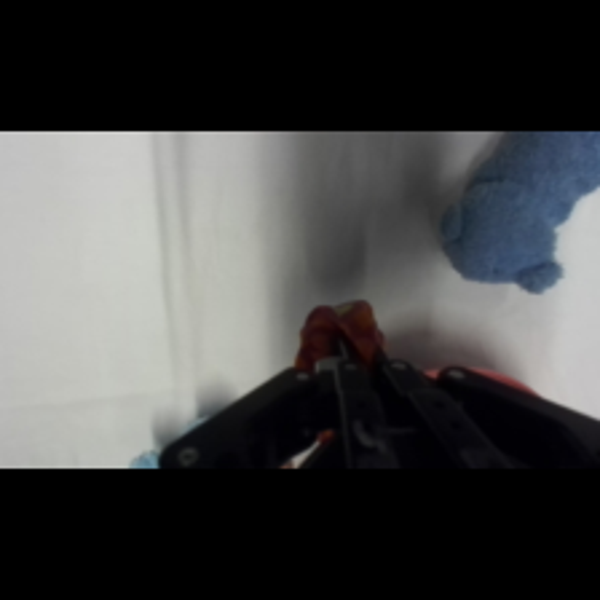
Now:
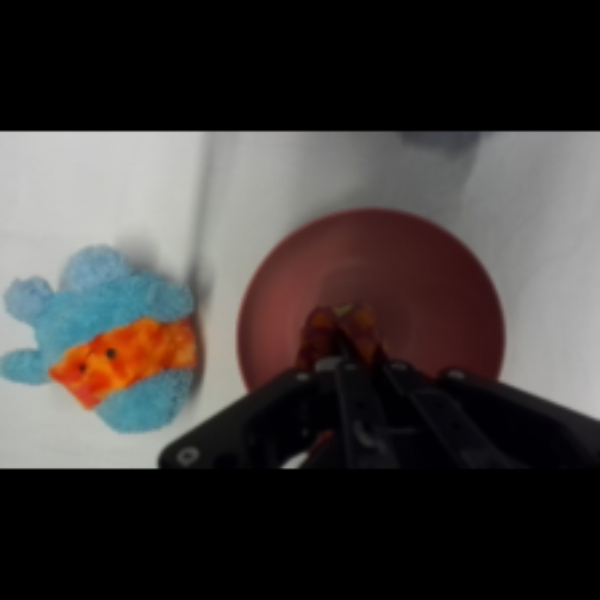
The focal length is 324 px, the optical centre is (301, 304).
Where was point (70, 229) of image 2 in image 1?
[153, 387]
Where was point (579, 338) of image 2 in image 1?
out of view
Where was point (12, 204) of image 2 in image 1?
[96, 375]
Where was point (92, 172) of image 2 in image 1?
[163, 337]
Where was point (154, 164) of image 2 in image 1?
[218, 322]
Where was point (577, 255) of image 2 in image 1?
out of view
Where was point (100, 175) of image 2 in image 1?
[171, 338]
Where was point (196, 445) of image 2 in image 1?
on the gripper
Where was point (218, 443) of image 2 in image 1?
on the gripper
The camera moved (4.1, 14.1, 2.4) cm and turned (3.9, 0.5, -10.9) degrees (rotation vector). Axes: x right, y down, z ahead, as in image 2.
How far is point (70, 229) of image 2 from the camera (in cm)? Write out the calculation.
Same point in image 1: (153, 387)
Lens distortion: small
With the camera's turn undone = (153, 387) rotated by (-3.9, -0.5, 10.9) degrees = (132, 381)
Shift in y = 381 - 229 = 152 px
Pixels from centre = 381 - 304 = 77 px
Depth = (focal length · move down - pixels from centre · move ahead) / shift = (324 · 14.1 - 77 · 2.4) / 152 = (4568.4 - 184.8) / 152 = 4383.6 / 152 = 28.8 cm
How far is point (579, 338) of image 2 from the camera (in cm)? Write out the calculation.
Same point in image 1: out of view, so can't triangulate
Estimated depth ≈ 26.4 cm
